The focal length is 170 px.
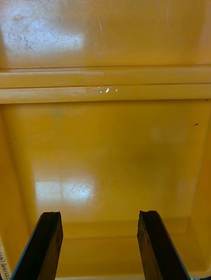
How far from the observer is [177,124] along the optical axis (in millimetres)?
254

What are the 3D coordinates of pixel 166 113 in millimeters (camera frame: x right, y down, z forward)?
(94, -32, 248)

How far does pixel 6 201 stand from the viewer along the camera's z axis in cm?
25.7

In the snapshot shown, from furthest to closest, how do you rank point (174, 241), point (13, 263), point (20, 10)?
point (174, 241), point (13, 263), point (20, 10)

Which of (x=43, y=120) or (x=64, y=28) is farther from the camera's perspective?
(x=43, y=120)

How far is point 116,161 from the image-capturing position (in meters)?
0.273

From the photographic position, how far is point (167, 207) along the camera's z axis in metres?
0.308

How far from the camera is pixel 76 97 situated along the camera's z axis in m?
0.175

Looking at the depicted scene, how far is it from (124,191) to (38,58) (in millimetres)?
240

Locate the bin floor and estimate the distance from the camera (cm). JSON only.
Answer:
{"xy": [105, 144], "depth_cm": 26.2}

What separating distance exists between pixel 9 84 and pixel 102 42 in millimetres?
122

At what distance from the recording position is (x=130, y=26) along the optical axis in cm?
21.0

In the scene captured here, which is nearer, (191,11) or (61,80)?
(61,80)

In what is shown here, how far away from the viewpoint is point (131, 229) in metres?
0.325

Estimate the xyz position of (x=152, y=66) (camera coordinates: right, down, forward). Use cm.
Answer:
(6.7, -9.1, 22.4)

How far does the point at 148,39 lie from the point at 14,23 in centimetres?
16.5

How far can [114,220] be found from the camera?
12.42 inches

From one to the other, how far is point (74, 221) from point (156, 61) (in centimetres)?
29.7
